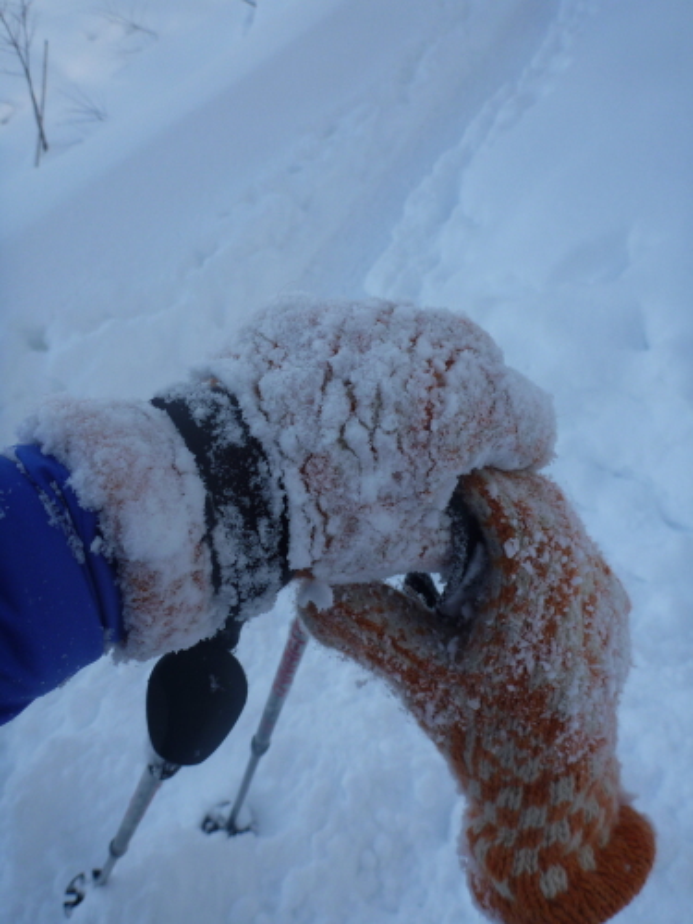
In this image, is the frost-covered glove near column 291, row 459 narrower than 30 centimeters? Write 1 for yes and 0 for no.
1
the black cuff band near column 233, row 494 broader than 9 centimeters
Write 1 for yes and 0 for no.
0
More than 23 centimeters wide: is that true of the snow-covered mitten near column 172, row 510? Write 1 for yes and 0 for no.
0
